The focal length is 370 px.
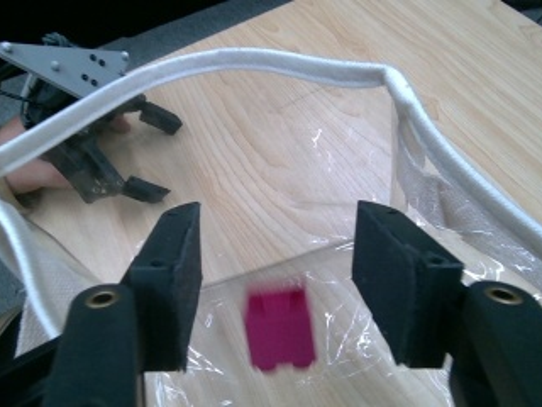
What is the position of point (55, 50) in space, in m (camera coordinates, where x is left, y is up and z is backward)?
(0.147, 0.105, -0.241)

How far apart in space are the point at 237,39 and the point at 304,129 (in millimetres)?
164

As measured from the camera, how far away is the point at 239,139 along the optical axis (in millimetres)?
377

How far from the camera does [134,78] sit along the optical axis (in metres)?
0.184

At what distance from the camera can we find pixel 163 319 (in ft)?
0.231

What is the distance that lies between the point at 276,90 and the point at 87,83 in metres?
0.211

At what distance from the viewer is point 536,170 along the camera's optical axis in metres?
0.343

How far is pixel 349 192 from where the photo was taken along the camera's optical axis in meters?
0.342

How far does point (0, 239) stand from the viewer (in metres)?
0.139

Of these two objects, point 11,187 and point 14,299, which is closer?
point 11,187

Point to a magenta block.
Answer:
[278,329]

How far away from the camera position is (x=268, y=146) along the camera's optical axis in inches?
14.62

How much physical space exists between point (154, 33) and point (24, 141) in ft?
4.581

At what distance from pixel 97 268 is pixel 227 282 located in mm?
119

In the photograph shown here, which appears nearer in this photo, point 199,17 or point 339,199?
point 339,199

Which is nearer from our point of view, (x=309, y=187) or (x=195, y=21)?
(x=309, y=187)

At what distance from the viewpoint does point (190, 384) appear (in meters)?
0.270

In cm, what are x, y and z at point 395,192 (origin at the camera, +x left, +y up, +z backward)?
(-11.1, 1.0, -33.9)
